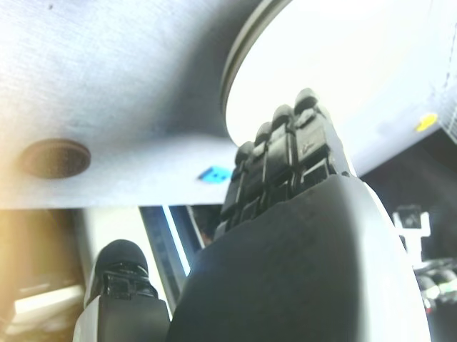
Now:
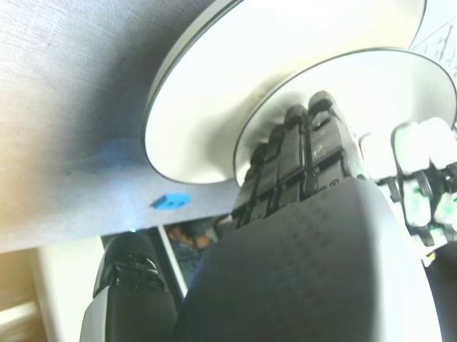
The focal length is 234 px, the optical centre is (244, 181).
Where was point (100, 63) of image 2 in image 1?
[198, 31]
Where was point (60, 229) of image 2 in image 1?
[130, 189]
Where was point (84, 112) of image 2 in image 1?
[178, 72]
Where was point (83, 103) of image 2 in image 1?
[179, 63]
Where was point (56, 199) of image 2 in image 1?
[137, 155]
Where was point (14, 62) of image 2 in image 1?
[150, 25]
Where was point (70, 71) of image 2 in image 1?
[179, 35]
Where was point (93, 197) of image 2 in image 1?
[161, 159]
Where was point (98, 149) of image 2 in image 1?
[178, 108]
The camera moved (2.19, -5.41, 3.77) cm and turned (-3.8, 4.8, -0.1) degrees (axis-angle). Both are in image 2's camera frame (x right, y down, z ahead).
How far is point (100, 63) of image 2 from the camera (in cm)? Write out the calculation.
In image 1: (198, 31)
Lens distortion: small
With the camera's turn undone = (198, 31) rotated by (3.8, -4.8, 0.1) degrees = (175, 4)
Parallax in x = 175 - 100 = 75 px
Pixels from centre = 175 - 244 = -69 px
Depth = (focal length * move right - pixels from centre * move ahead) / parallax = (234 * 2.19 - (-69) * 3.77) / 75 = (512.46 - (-260.13)) / 75 = 772.59 / 75 = 10.3 cm
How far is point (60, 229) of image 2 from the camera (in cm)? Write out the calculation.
In image 1: (130, 189)
Lens distortion: small
With the camera's turn undone = (130, 189) rotated by (3.8, -4.8, 0.1) degrees = (105, 173)
Parallax in y = 173 - 229 = -56 px
Pixels from centre = 173 - 181 = -8 px
Depth = (focal length * move down - pixels from centre * move ahead) / parallax = (234 * (-5.41) - (-8) * 3.77) / (-56) = (-1265.94 - (-30.16)) / (-56) = -1235.78 / (-56) = 22.1 cm
